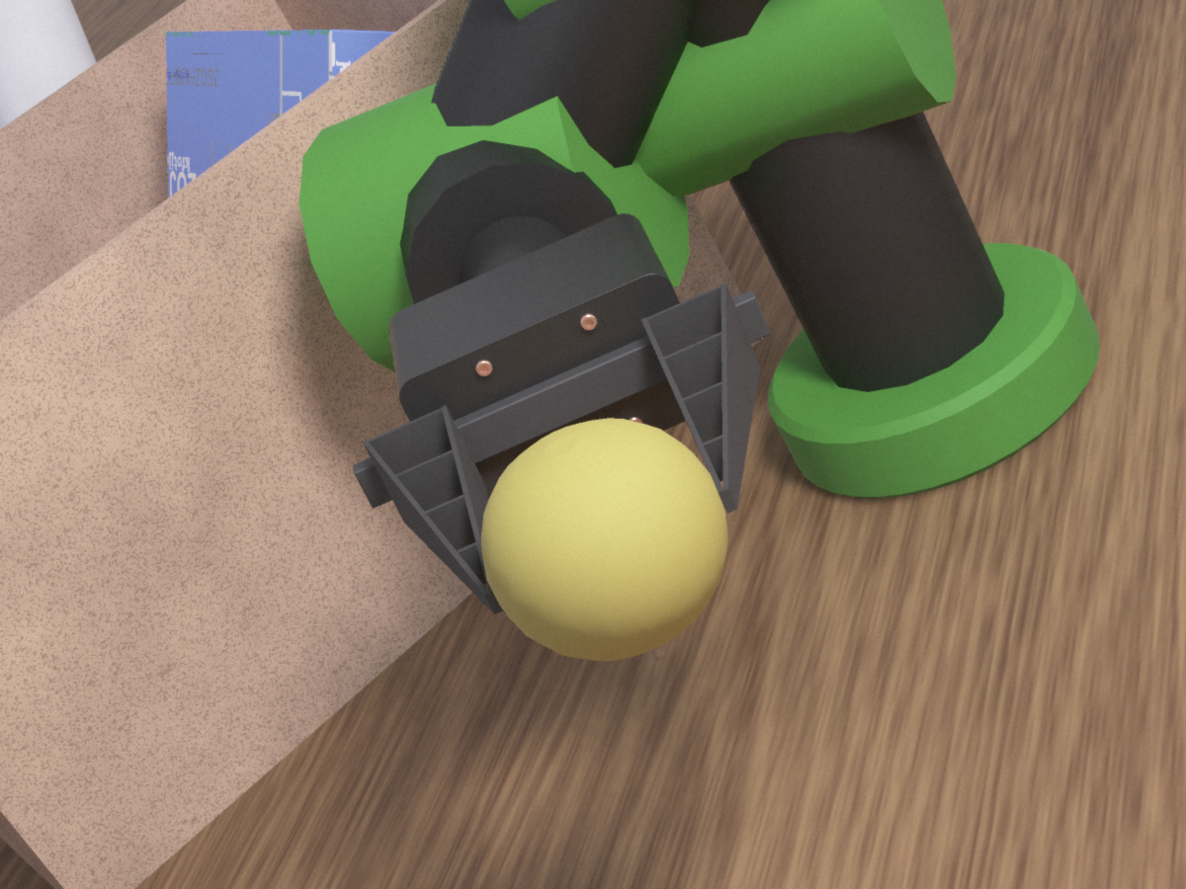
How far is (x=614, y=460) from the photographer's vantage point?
0.523 m

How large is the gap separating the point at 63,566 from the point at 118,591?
2.5cm

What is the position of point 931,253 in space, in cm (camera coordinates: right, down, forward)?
(12.9, -7.3, 80.9)

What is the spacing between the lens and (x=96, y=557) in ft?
2.737

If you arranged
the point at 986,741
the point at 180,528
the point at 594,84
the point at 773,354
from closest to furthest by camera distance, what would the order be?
the point at 986,741
the point at 594,84
the point at 180,528
the point at 773,354

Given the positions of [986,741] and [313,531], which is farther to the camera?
[313,531]

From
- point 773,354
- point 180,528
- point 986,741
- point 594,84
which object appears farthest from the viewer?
point 773,354

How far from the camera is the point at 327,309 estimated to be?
2.866 feet

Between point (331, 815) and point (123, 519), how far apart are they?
14.3 cm

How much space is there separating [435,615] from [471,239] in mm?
243

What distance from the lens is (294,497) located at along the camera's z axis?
878 millimetres

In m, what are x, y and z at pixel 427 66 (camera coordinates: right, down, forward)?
(-0.069, -0.157, 0.882)

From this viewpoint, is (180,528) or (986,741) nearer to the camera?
(986,741)

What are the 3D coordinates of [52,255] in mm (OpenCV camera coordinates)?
(-281, -99, 1107)

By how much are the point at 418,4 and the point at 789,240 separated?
303 mm

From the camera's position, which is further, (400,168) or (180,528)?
(180,528)

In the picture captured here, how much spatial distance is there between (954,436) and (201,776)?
336 millimetres

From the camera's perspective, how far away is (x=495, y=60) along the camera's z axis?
0.742 meters

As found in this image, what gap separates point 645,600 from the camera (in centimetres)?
51.9

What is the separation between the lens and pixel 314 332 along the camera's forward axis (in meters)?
0.872

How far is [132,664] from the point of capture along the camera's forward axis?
849 mm

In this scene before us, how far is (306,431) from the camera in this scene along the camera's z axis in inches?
34.51

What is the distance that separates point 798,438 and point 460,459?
271mm
